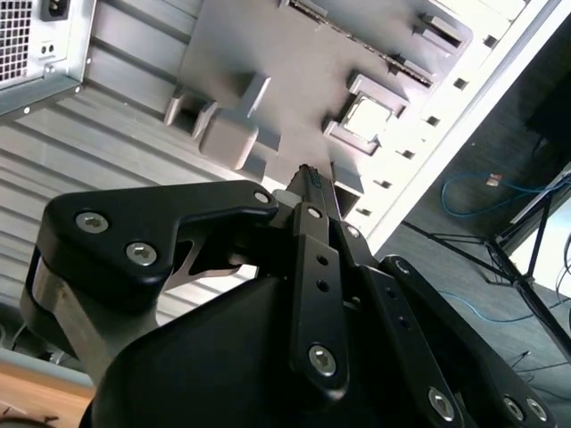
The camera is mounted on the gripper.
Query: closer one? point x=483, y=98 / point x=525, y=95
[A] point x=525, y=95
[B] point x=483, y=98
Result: B
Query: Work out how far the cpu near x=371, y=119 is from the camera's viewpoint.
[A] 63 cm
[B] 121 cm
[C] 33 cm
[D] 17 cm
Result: C
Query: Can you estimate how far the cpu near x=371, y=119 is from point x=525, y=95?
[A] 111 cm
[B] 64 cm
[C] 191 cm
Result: A
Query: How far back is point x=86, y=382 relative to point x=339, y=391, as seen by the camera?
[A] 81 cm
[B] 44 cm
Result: A
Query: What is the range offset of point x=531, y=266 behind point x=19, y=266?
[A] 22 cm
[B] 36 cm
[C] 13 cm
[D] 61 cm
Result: D
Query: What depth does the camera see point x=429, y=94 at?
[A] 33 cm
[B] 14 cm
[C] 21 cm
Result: A
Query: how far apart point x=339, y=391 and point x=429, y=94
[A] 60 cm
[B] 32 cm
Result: B
